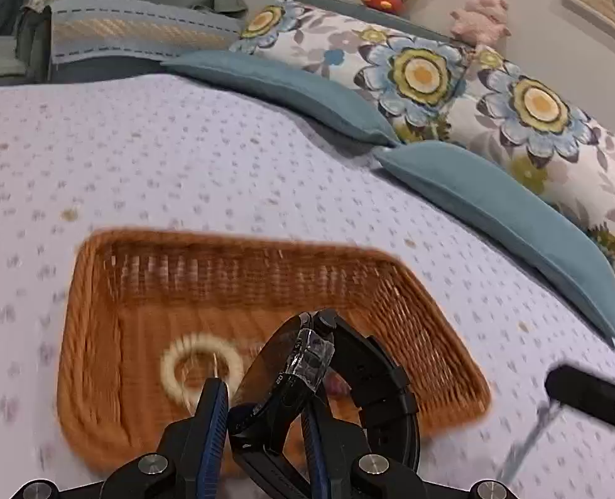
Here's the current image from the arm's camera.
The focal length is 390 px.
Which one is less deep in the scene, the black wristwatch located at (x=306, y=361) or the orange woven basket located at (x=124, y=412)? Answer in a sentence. Looking at the black wristwatch located at (x=306, y=361) and the orange woven basket located at (x=124, y=412), what sits nearer the lens is the black wristwatch.
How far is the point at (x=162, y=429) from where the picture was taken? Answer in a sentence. In camera coordinates, the point at (x=162, y=429) has a depth of 20.4 centimeters.
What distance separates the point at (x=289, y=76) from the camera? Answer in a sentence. In camera coordinates, the point at (x=289, y=76) has a depth of 85.4 centimeters.
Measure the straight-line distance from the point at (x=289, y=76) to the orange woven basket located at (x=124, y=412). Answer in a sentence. Measured point to point, the point at (x=289, y=76) and the orange woven basket located at (x=124, y=412) are 83.0 centimeters apart.
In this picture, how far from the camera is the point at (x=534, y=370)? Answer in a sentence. The distance between the camera and the point at (x=534, y=370) comes out to 45.3 centimeters.
